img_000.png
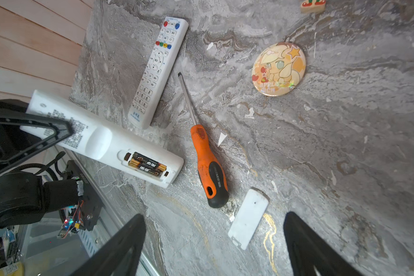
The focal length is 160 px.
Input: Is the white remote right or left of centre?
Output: left
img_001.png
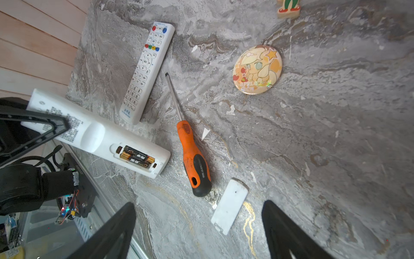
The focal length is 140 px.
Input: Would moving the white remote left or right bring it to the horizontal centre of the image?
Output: right
